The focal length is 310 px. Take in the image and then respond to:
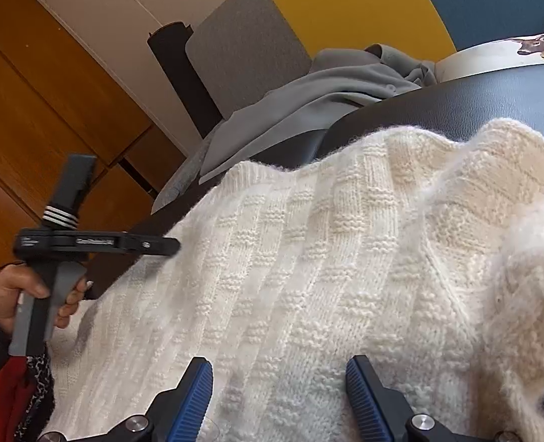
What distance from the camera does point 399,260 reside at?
135mm

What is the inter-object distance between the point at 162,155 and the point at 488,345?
1507 millimetres

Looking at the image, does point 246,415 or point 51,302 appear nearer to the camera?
point 246,415

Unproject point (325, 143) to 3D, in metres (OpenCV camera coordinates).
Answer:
(0.057, -0.086, 0.328)

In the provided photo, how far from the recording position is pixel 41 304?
25.3 cm

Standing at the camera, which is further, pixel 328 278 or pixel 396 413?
pixel 328 278

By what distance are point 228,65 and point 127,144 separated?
25.34 inches

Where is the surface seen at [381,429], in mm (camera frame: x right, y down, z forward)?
(31, 57, 68)

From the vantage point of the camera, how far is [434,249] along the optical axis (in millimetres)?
124

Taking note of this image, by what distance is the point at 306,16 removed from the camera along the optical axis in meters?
0.720

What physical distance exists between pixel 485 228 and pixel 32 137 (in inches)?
53.71

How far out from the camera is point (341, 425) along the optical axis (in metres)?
0.098

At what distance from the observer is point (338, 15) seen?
68.3 cm

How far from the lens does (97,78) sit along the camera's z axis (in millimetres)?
1211

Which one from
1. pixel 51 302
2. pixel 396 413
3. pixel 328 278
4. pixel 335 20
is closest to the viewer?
pixel 396 413

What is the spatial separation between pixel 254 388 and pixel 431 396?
0.270 ft

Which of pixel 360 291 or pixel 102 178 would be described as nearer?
pixel 360 291

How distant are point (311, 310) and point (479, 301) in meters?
0.080

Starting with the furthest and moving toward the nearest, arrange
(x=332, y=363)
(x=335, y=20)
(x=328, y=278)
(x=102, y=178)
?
(x=102, y=178)
(x=335, y=20)
(x=328, y=278)
(x=332, y=363)

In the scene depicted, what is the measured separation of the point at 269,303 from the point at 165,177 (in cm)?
133.6

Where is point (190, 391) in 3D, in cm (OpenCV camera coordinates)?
(-2.8, 5.6, 8.9)

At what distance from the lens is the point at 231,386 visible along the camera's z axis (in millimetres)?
138

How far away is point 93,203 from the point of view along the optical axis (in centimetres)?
106.0
